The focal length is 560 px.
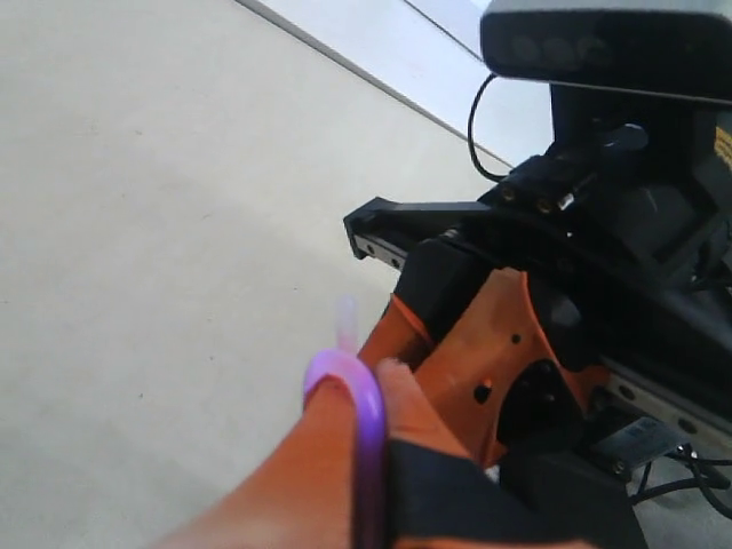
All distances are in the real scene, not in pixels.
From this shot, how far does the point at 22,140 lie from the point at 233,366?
0.241 m

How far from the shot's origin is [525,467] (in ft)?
1.435

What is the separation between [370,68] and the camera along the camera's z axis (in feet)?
2.490

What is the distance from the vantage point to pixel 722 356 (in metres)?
0.146

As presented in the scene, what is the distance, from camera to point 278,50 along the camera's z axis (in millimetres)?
693

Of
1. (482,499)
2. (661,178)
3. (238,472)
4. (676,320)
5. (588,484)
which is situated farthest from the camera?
(588,484)

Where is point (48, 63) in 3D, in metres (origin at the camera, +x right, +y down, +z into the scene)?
(-0.277, -0.163, 0.499)

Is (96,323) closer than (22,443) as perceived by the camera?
No

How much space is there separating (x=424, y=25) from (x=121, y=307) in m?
0.750

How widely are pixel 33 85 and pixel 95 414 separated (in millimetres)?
301

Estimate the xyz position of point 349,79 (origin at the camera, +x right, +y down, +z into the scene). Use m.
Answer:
(-0.020, -0.219, 0.727)

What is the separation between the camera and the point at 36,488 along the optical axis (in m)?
0.289

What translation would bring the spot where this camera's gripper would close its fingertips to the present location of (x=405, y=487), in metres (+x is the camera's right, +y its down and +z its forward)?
(0.003, -0.002, -0.048)

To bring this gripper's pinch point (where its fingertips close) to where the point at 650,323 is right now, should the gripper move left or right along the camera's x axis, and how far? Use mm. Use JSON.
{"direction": "right", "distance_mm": 77}

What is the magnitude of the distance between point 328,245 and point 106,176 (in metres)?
0.188

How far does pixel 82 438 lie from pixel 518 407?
0.255 meters

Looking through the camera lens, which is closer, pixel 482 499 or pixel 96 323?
pixel 482 499

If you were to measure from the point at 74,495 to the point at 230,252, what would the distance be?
203 mm

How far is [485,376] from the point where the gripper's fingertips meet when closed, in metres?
0.049

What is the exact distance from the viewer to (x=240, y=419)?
1.187 ft

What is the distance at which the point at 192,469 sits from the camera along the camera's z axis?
32.9cm

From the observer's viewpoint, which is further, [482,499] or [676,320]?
[676,320]

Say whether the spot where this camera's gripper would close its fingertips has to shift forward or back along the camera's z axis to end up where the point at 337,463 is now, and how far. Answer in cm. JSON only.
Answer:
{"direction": "back", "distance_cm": 4.3}

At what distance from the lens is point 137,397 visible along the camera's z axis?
0.342 meters

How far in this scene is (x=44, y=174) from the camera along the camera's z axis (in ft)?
1.374

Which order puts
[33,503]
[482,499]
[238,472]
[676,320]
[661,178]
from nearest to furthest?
[482,499]
[676,320]
[661,178]
[33,503]
[238,472]

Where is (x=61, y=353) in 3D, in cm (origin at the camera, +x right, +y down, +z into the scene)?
(-18.1, 6.2, 33.9)
